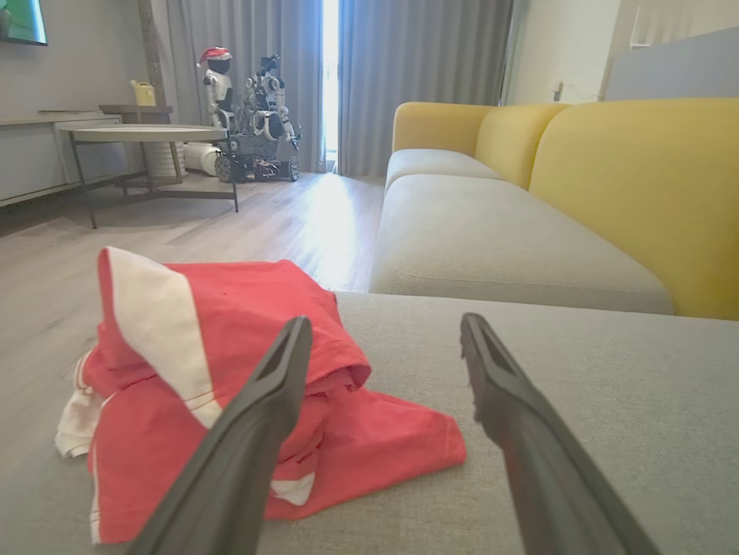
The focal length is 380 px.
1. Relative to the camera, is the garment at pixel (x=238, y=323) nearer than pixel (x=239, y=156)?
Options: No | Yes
Yes
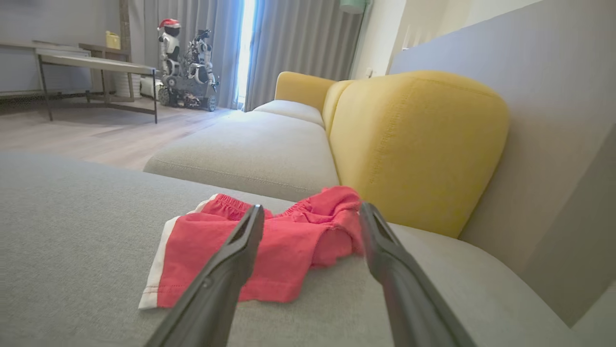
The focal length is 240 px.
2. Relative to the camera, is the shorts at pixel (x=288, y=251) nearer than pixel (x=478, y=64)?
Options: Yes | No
Yes
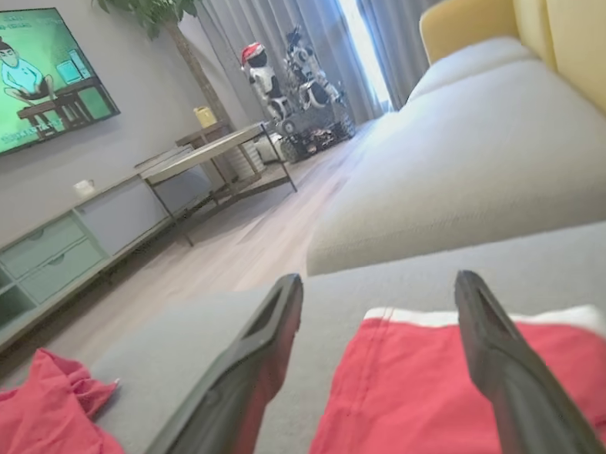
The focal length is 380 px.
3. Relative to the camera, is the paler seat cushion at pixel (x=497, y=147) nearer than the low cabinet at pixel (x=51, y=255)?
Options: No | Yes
Yes
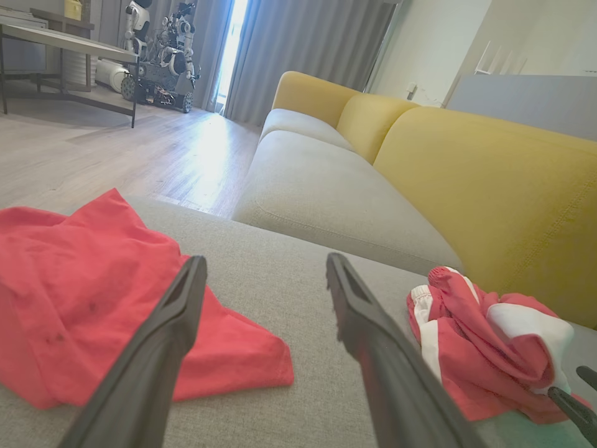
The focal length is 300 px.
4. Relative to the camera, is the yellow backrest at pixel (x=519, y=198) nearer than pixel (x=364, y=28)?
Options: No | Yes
Yes
